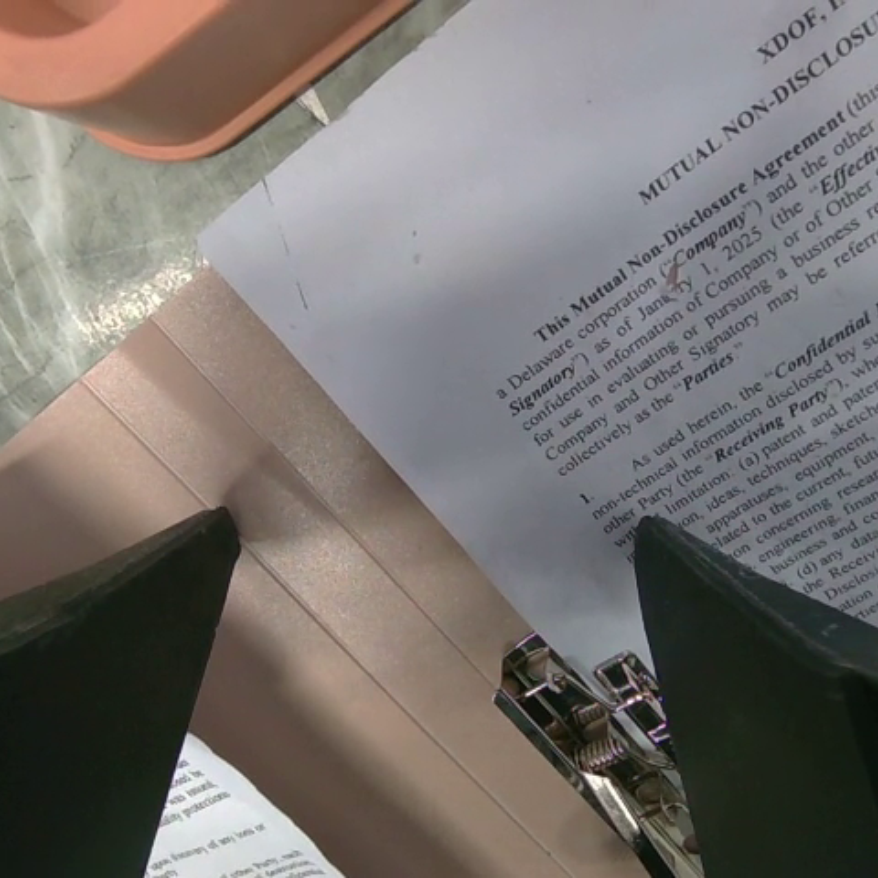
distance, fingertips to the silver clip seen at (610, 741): 0.068 metres
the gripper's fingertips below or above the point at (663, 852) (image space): above
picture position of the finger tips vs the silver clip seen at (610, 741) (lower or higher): higher
